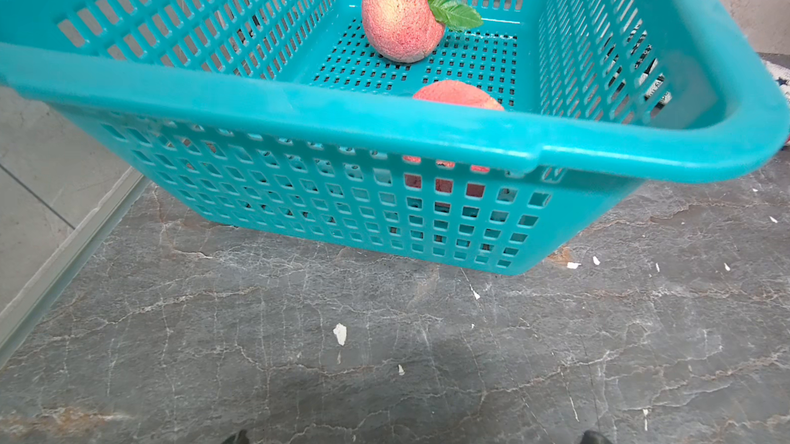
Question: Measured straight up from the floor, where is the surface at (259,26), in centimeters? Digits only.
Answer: 4.3

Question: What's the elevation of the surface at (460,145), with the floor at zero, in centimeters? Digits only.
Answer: 10.5

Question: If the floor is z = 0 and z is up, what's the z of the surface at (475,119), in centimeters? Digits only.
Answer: 10.6

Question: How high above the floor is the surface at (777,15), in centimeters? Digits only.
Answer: 1.6

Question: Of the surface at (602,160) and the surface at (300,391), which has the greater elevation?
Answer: surface at (602,160)

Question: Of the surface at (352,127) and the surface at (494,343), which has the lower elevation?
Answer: surface at (494,343)

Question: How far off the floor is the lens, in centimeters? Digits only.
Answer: 15.2

